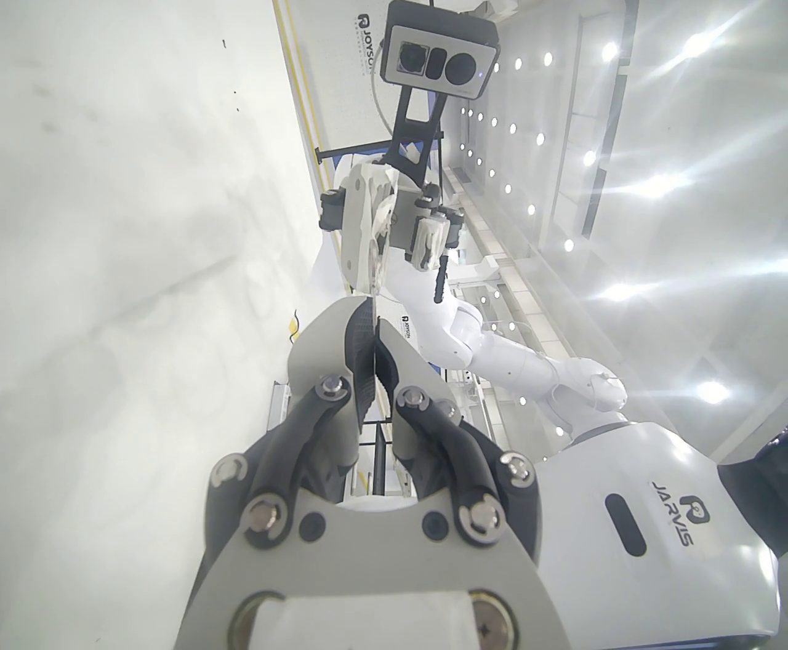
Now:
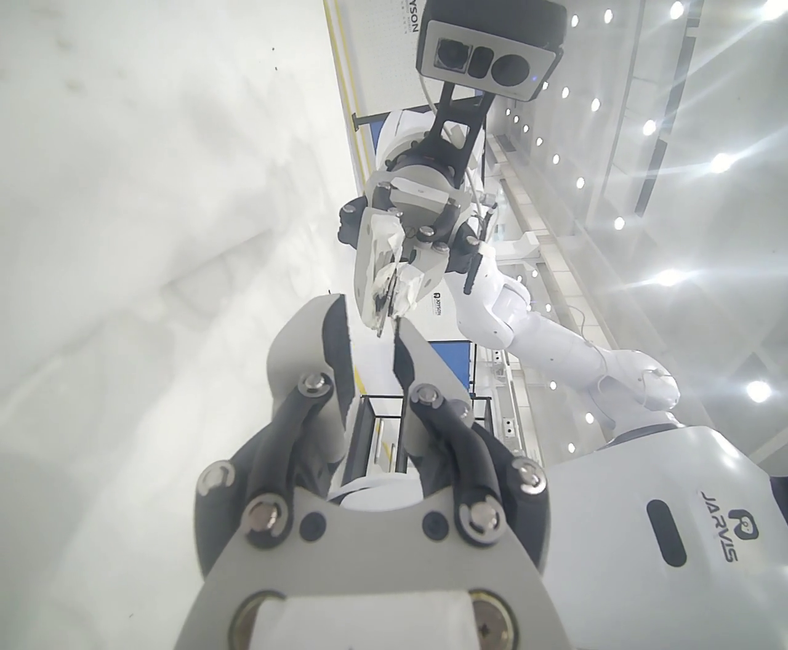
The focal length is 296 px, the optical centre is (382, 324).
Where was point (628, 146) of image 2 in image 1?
[571, 175]
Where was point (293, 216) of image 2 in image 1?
[257, 245]
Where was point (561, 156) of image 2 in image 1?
[512, 185]
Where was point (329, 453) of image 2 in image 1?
on the gripper
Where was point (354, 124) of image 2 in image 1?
[317, 158]
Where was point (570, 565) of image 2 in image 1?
[541, 567]
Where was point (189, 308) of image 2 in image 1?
[155, 330]
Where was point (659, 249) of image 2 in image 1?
[606, 267]
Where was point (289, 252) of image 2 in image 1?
[253, 278]
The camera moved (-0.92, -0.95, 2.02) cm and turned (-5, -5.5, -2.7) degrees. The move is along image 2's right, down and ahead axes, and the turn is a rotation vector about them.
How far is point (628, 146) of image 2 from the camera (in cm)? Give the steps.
In image 1: (571, 175)
Lens distortion: too large to triangulate
Depth by eye ≈ 387.8 cm
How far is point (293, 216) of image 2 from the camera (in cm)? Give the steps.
In image 1: (257, 245)
Lens distortion: small
With the camera's turn undone = (257, 245) rotated by (5, 5.5, 2.7) degrees = (291, 215)
Disparity in x = 291 - 293 = -2 px, too small to triangulate
Depth by eye ≈ 32.6 cm
